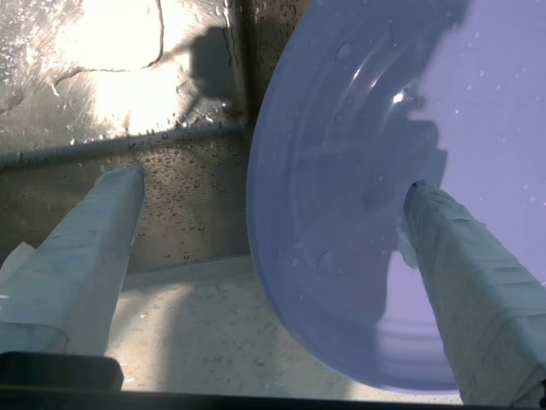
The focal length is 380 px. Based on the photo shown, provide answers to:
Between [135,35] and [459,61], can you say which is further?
[135,35]

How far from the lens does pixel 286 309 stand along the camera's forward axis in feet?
0.466

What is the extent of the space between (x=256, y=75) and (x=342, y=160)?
206 mm

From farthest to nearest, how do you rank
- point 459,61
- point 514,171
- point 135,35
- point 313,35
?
point 135,35
point 514,171
point 459,61
point 313,35

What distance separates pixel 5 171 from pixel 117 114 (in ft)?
0.373

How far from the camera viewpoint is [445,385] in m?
0.174

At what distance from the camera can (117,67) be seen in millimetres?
307

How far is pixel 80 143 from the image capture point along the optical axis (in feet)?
1.045

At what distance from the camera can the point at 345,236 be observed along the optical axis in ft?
0.502

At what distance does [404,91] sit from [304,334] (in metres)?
0.097

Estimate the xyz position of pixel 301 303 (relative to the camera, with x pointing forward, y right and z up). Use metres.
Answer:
(0.149, 0.011, -0.039)

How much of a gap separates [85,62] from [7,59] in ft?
0.207

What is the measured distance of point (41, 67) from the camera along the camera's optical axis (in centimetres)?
29.6

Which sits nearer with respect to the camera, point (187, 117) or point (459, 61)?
point (459, 61)

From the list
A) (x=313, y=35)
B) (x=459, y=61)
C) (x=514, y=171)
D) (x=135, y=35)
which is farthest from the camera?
(x=135, y=35)

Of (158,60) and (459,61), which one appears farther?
(158,60)

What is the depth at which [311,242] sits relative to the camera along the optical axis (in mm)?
147

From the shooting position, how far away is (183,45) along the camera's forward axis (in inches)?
12.27

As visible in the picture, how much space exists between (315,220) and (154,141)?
230 millimetres

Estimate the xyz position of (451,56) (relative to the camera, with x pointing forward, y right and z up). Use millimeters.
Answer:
(131, 60, 50)

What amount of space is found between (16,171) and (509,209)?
36.2cm

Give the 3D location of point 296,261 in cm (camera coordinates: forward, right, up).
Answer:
(14.5, 0.9, -2.2)

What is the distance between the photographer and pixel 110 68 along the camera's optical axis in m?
0.306
